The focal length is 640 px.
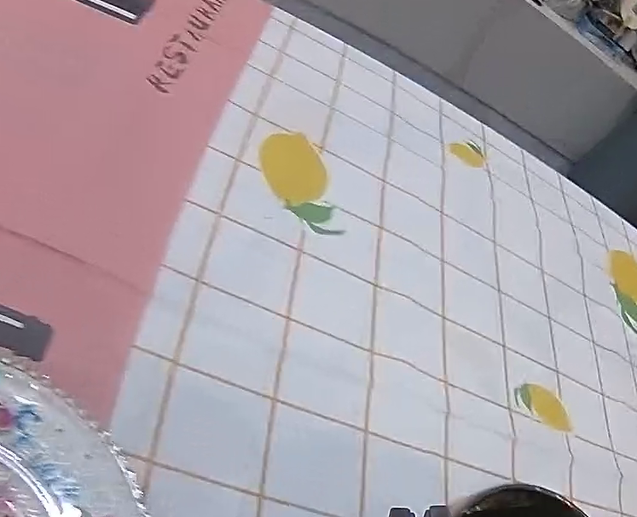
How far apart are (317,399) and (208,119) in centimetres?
18.2

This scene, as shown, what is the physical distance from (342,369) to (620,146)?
4.617ft

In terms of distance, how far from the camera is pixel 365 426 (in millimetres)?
295

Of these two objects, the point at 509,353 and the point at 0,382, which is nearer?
the point at 0,382

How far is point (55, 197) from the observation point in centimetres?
28.6

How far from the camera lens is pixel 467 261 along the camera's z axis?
41.7cm

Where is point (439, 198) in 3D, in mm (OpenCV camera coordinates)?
(84, -44, 445)

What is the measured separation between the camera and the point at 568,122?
1568 mm

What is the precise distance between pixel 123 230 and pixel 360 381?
0.453 feet

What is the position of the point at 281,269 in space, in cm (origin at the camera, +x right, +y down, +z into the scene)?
(-1.9, 0.5, 33.1)

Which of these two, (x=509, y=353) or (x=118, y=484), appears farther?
(x=509, y=353)

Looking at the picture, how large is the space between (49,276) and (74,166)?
0.067 m

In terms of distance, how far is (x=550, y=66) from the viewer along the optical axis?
4.802ft

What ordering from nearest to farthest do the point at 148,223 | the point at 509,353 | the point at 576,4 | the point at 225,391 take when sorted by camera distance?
the point at 225,391
the point at 148,223
the point at 509,353
the point at 576,4

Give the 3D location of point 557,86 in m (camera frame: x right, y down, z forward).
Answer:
(0.584, -0.457, 1.502)

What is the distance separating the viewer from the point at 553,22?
4.530 ft

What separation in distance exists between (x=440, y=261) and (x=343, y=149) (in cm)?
9.8

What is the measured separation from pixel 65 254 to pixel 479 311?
250 millimetres

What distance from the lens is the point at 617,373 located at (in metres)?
0.436

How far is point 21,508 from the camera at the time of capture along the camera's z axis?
0.184 metres

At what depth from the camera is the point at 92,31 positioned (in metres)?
0.367

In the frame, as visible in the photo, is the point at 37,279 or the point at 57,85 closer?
the point at 37,279

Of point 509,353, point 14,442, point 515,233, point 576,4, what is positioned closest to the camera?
point 14,442
